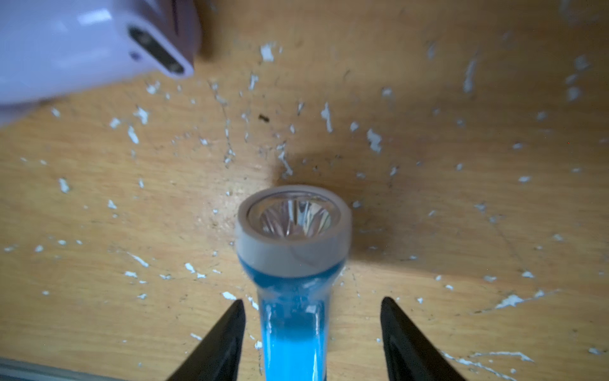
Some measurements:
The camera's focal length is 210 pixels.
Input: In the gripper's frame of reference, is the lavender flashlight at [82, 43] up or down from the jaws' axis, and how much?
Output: Up 0.097 meters.
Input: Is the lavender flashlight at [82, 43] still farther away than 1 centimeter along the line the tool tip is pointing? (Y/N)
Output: Y.
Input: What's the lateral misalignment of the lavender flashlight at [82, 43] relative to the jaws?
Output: Left 0.081 meters.
